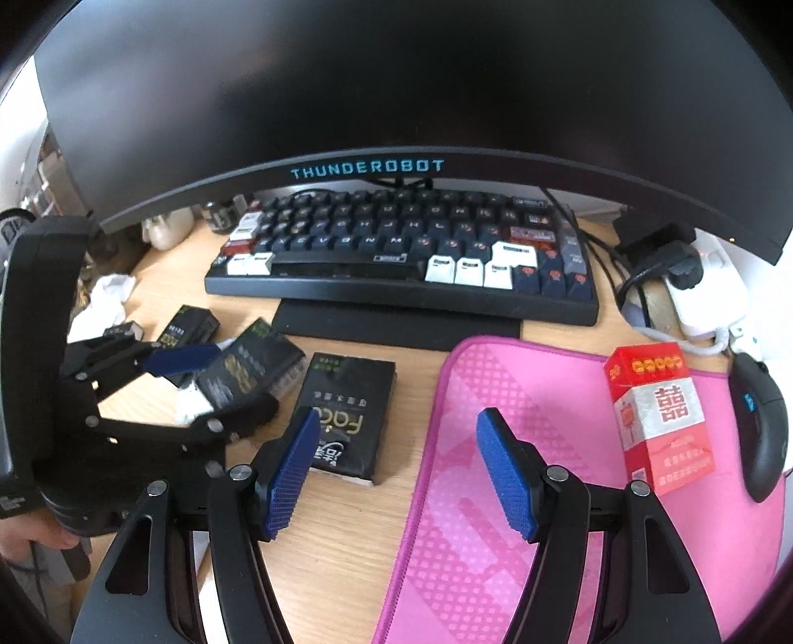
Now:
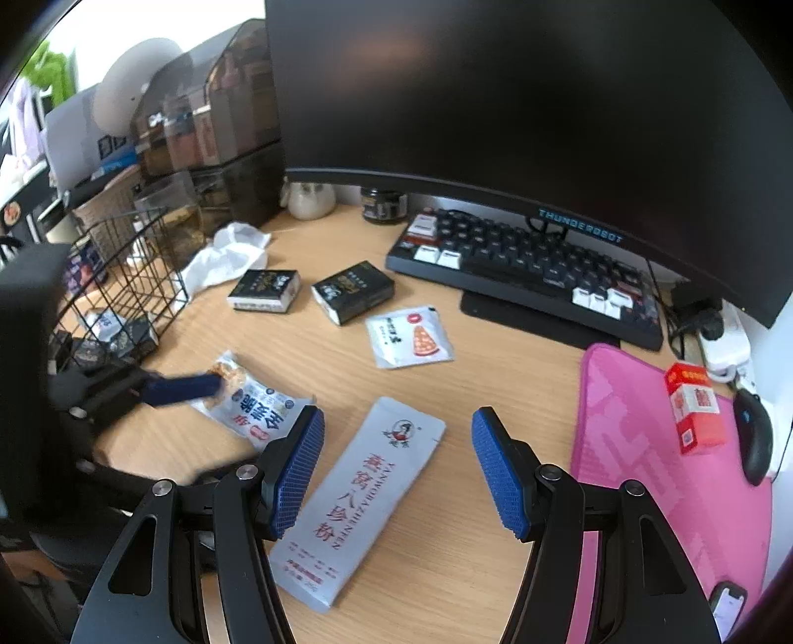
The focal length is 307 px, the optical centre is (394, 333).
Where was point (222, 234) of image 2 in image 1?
[95, 291]
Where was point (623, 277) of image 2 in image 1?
[523, 219]
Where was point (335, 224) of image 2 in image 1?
[189, 247]
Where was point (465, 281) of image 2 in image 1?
[277, 287]
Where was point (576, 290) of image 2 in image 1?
[431, 260]
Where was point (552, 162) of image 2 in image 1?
[271, 97]
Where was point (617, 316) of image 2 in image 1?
[508, 284]
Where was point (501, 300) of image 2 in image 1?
[326, 301]
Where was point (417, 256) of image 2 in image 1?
[229, 271]
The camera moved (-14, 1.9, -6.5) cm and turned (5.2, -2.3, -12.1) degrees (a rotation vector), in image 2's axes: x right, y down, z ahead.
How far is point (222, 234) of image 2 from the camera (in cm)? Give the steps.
Match in image 1: (95, 291)
Lens distortion: too large to triangulate
Depth ≈ 33.9 cm
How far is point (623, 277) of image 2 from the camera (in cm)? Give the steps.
Match in image 1: (523, 219)
Lens distortion: too large to triangulate
Depth ≈ 27.0 cm
